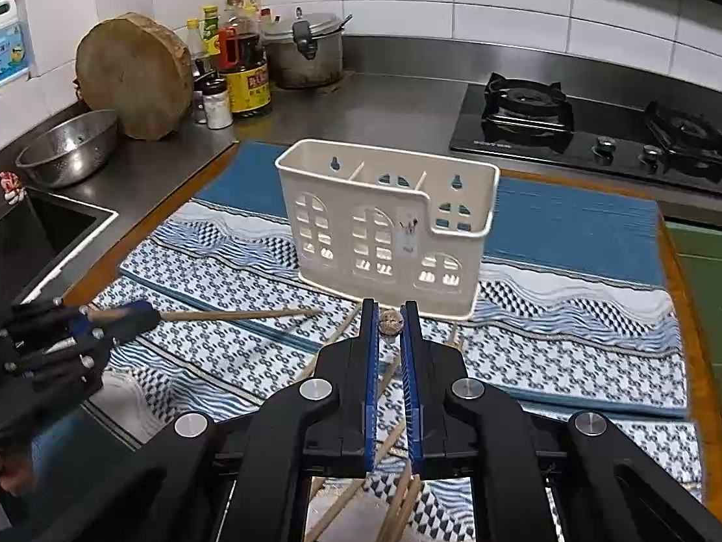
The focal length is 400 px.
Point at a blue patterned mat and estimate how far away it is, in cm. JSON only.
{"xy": [566, 329], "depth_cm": 35.7}
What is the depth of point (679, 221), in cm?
60.7
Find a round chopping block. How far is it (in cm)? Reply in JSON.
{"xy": [135, 76], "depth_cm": 72.8}
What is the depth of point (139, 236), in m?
0.514
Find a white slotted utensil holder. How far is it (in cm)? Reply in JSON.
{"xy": [387, 225], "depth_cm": 33.7}
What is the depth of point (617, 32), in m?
0.889
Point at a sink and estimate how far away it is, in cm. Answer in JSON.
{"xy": [47, 225], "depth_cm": 59.8}
